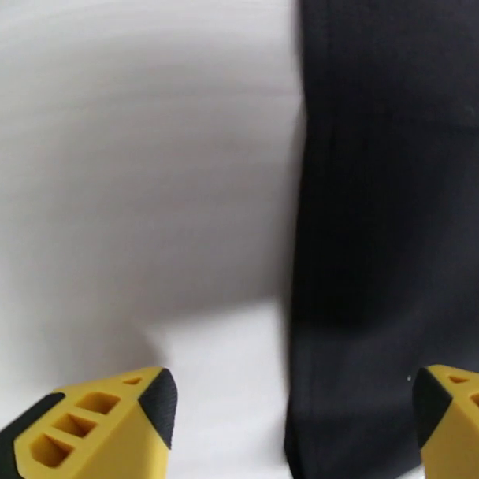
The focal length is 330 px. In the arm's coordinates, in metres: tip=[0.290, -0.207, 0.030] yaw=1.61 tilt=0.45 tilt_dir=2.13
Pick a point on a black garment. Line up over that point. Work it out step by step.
Black garment: pixel (443, 240)
Going straight down, the gripper lands at: (264, 355)
Error right in the image ≈ 0.071 m
Error up in the image ≈ 0.038 m
Image right, in the arm's axes = (cos(yaw), sin(yaw)) = (cos(1.61), sin(1.61)) = (-0.039, 0.999)
Image up, in the arm's axes = (-sin(yaw), cos(yaw)) = (-0.999, -0.039)
Move = error right * image right + error up * image up = 0.071 * (-0.039, 0.999) + 0.038 * (-0.999, -0.039) = (-0.041, 0.069) m
Goal = tip + move = (0.290, -0.207) + (-0.041, 0.069) = (0.249, -0.138) m
Distance to move = sqrt((-0.041)^2 + 0.069^2) = 0.080 m
Already lined up (within 0.02 m)? 0.080 >= 0.02, so no
